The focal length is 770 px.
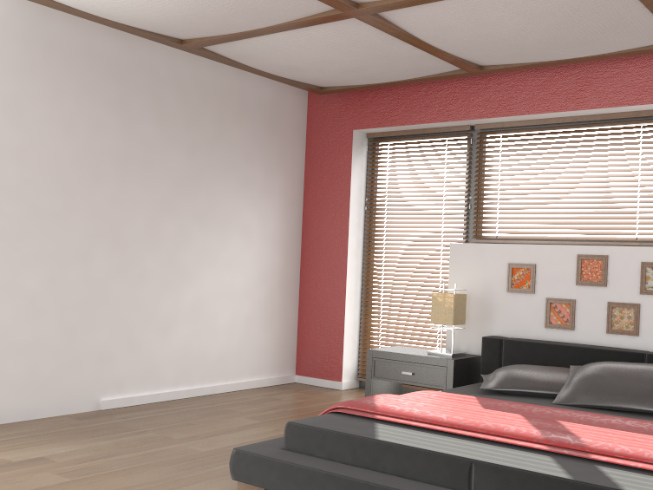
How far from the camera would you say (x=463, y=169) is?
5852 millimetres

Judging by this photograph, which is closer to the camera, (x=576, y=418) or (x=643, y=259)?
(x=576, y=418)

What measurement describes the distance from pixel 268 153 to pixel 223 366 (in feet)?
5.65

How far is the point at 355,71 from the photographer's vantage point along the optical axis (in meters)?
5.25

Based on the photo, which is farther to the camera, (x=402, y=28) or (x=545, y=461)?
(x=402, y=28)

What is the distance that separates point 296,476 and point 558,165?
3.24 metres

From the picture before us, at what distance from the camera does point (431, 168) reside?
5.96 meters

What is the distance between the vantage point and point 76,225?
488cm

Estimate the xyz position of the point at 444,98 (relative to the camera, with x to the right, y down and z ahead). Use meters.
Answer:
(0.88, -1.09, 5.71)

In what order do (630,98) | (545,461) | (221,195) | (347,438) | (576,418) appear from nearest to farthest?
(545,461) → (347,438) → (576,418) → (630,98) → (221,195)

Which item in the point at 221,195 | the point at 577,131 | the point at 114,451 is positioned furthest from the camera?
the point at 221,195

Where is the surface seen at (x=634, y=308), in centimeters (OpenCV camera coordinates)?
(190, 39, 466)

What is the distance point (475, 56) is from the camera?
16.0 ft

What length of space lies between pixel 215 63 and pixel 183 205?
1091 millimetres

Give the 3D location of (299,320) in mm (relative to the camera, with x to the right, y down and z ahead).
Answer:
(-226, 638, 6500)

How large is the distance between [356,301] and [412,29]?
256 cm

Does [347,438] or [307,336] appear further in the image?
[307,336]

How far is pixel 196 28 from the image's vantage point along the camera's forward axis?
4.57 m

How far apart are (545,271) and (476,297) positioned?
1.77 feet

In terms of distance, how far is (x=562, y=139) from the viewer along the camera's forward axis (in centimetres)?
536

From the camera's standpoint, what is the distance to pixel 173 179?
5.46 metres

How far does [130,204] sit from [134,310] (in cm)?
71

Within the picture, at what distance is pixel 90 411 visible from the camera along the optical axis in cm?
497
